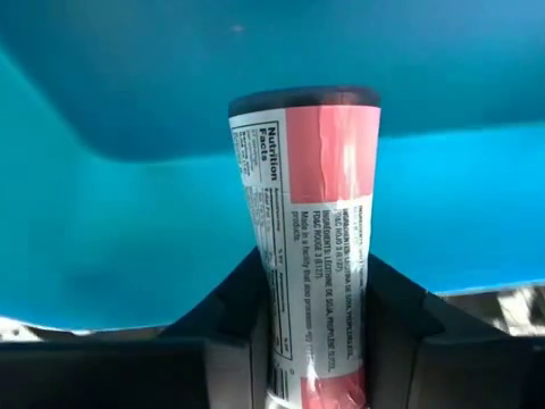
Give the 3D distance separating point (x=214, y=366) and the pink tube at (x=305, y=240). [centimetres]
3.6 centimetres
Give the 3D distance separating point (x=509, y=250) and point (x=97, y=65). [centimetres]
16.0 centimetres
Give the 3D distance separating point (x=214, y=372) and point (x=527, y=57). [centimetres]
14.8 centimetres
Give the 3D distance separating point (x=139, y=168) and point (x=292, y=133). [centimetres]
11.1 centimetres
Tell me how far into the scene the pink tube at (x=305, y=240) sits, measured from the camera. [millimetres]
71 millimetres
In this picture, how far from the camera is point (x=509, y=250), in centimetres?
14.0 centimetres
